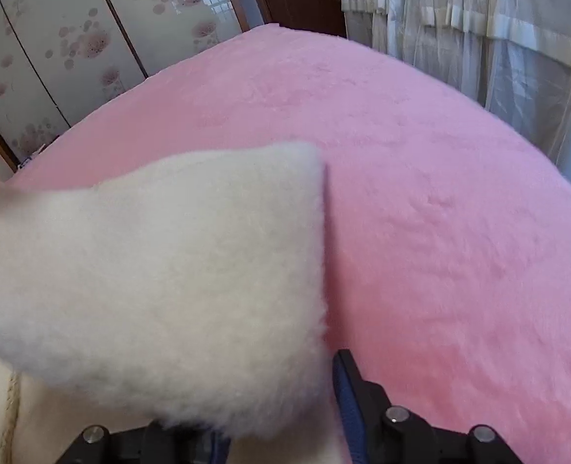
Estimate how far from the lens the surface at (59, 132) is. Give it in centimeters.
174.1cm.

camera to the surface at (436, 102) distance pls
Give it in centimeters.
25.5cm.

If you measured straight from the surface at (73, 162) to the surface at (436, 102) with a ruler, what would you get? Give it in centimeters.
73.1cm.

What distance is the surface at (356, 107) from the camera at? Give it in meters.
0.269m.

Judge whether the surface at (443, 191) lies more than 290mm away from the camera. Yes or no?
No.

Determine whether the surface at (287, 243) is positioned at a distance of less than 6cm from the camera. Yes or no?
No.

